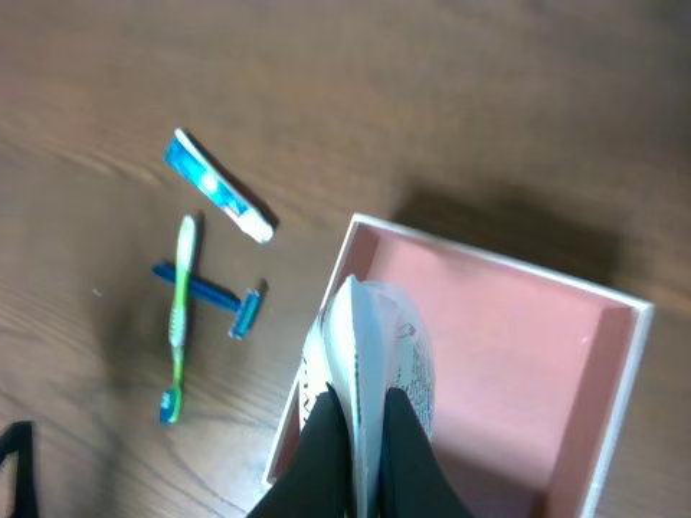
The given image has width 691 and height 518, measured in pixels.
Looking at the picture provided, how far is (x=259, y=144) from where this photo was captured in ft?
1.458

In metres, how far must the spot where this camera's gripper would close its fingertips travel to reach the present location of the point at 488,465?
0.312

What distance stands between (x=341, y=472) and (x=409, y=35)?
16.72 inches

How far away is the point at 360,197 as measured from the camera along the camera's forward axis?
41.3 centimetres

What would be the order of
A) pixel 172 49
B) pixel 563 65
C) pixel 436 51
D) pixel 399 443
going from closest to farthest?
pixel 399 443
pixel 563 65
pixel 436 51
pixel 172 49

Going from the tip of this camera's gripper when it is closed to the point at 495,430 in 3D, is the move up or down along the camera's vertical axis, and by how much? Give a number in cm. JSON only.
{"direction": "down", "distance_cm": 10.0}

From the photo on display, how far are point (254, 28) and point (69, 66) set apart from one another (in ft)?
0.710

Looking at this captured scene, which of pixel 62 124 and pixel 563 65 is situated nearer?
pixel 563 65

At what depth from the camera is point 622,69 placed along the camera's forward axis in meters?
0.369

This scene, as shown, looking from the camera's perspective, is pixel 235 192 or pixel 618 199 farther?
pixel 235 192

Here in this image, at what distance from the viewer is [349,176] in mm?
418

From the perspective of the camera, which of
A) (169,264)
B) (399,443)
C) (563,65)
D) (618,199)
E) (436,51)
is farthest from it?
(169,264)

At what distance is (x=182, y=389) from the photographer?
43.2 cm

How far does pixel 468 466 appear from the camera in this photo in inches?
14.27

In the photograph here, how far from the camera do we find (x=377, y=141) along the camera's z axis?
41.5 centimetres

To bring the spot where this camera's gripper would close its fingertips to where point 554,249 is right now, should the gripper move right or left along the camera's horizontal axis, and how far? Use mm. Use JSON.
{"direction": "right", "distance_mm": 164}

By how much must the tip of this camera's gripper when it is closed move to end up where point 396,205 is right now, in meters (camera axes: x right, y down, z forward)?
(0.041, -0.081, 0.309)

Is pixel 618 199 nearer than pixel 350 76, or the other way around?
pixel 618 199

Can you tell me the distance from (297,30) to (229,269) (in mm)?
238

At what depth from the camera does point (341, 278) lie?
1.075 ft

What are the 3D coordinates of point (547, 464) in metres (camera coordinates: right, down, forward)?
(0.154, 0.157, 0.349)

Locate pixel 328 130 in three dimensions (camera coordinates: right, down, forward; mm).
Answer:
(-15, -118, 428)

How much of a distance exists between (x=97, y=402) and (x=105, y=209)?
0.189 m

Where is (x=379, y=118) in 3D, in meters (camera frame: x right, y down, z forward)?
(0.031, -0.126, 0.417)

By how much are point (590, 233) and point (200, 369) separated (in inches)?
13.94

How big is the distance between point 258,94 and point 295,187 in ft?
0.340

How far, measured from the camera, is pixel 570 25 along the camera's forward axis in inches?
15.11
